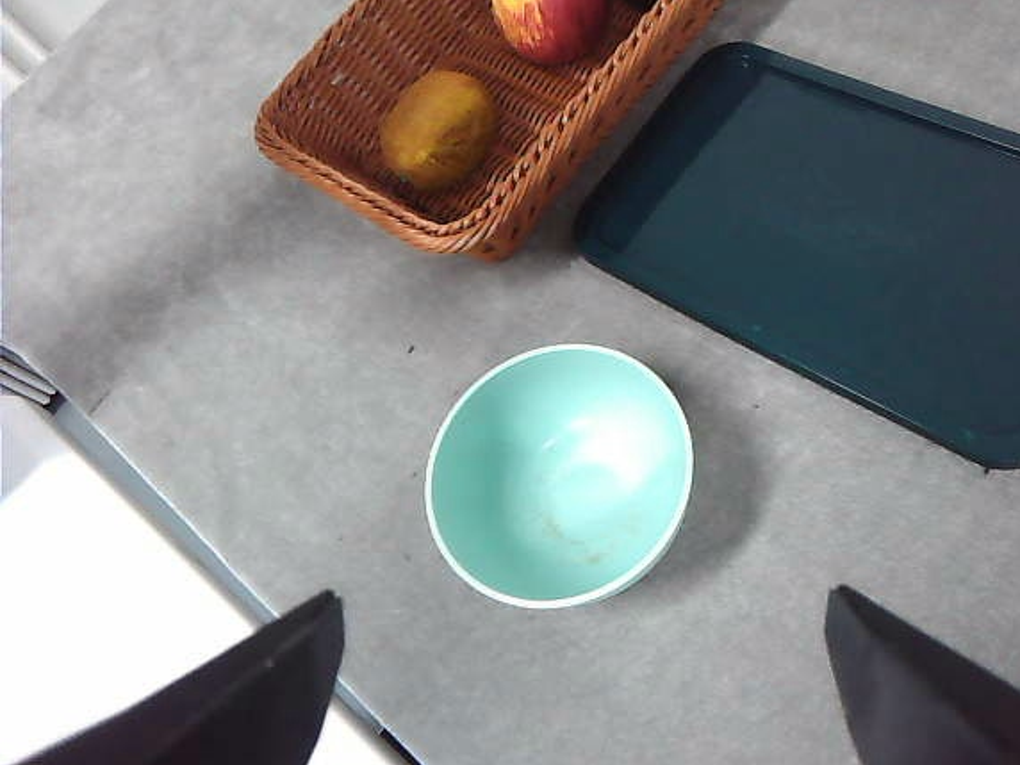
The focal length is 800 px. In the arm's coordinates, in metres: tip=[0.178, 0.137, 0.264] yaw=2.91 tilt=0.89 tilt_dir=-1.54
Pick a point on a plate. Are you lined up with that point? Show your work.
Plate: pixel (858, 229)
Spot straight below the gripper: (759, 759)
Offset right in the picture ≈ 0.073 m
Offset up in the picture ≈ 0.246 m
Picture right, in the arm's axes = (cos(yaw), sin(yaw)) = (cos(2.91), sin(2.91)) = (-0.973, 0.230)
Picture up, in the arm's axes = (-sin(yaw), cos(yaw)) = (-0.230, -0.973)
Move = offset right × picture right + offset up × picture up = 0.073 × (-0.973, 0.230) + 0.246 × (-0.230, -0.973) = (-0.128, -0.223) m
Goal = tip + move = (0.178, 0.137) + (-0.128, -0.223) = (0.050, -0.086) m
Length of the move = √((-0.128)² + (-0.223)²) = 0.257 m
Lined up (within 0.02 m)? 0.257 ≥ 0.02, so no
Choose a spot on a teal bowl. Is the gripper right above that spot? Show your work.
Teal bowl: pixel (557, 473)
Spot straight below the gripper: (759, 759)
Offset right in the picture ≈ -0.087 m
Offset up in the picture ≈ 0.133 m
Picture right, in the arm's axes = (cos(yaw), sin(yaw)) = (cos(2.91), sin(2.91)) = (-0.973, 0.230)
Picture up, in the arm's axes = (-sin(yaw), cos(yaw)) = (-0.230, -0.973)
Move = offset right × picture right + offset up × picture up = -0.087 × (-0.973, 0.230) + 0.133 × (-0.230, -0.973) = (0.054, -0.149) m
Goal = tip + move = (0.178, 0.137) + (0.054, -0.149) = (0.232, -0.012) m
Length of the move = √(0.054² + (-0.149)²) = 0.158 m
Lined up (within 0.02 m)? 0.158 ≥ 0.02, so no
